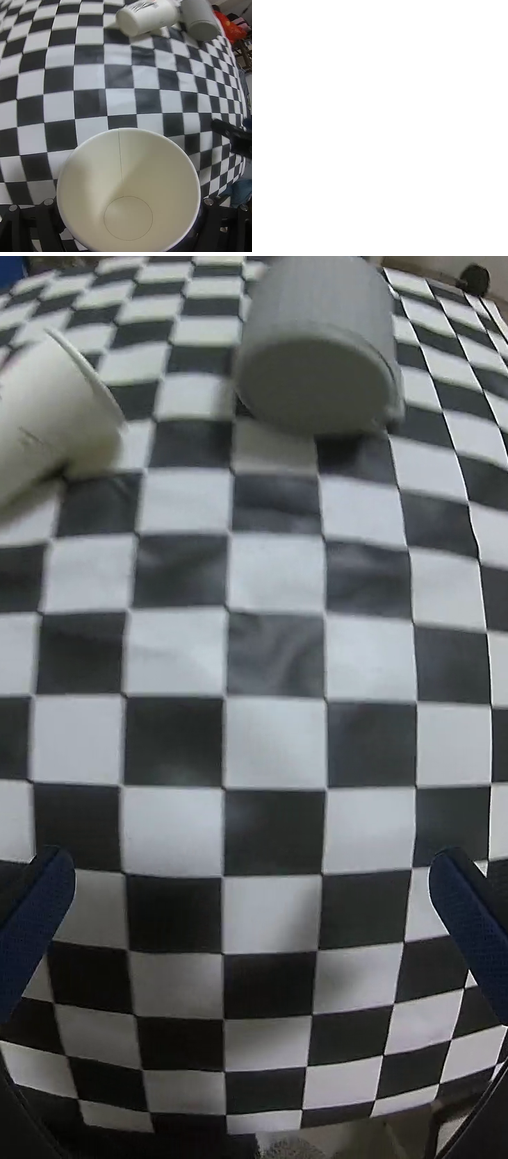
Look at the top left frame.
[request] If you stretched a string from the point at <77, 245> straight to the checkered table near <105, 80>, how long would it be?
1) 9.4 in
2) 6.5 in
[reply] 1) 9.4 in
[request] If you stretched a string from the point at <116, 37> straight to the point at <30, 75>, how long would it be?
1) 3.0 in
2) 5.0 in
[reply] 2) 5.0 in
[request] If you stretched a string from the point at <192, 117> straight to the point at <131, 77>, how long would it be?
1) 7.5 in
2) 2.8 in
3) 4.6 in
4) 12.4 in
[reply] 3) 4.6 in
[request] If you stretched a string from the point at <101, 51> straight to the point at <198, 163>, how long would it be?
1) 96.4 in
2) 20.0 in
3) 9.1 in
4) 43.9 in
[reply] 3) 9.1 in
[request] Does the checkered table near <105, 80> fall at a range of less than 20 in from the camera?
1) No
2) Yes
[reply] 2) Yes
[request] What is the distance between the camera and the point at <77, 245>?
1) 5.2 in
2) 10.8 in
[reply] 1) 5.2 in
[request] Find the depth of the point at <198, 163>.
1) 8.1 in
2) 3.3 in
3) 5.2 in
[reply] 1) 8.1 in
[request] Depth-wise, which is further back, the point at <192, 117> or the point at <101, 51>?
1) the point at <101, 51>
2) the point at <192, 117>
[reply] 2) the point at <192, 117>
